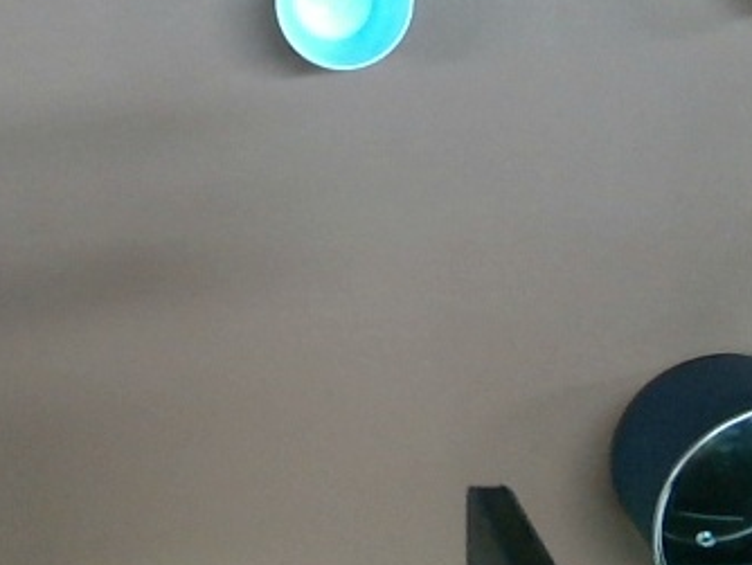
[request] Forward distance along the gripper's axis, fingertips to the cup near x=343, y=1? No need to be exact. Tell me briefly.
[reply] About 0.41m, forward only.
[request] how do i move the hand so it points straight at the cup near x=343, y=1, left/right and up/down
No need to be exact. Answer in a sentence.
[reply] The offset is 0.06m to the right and 0.13m up.
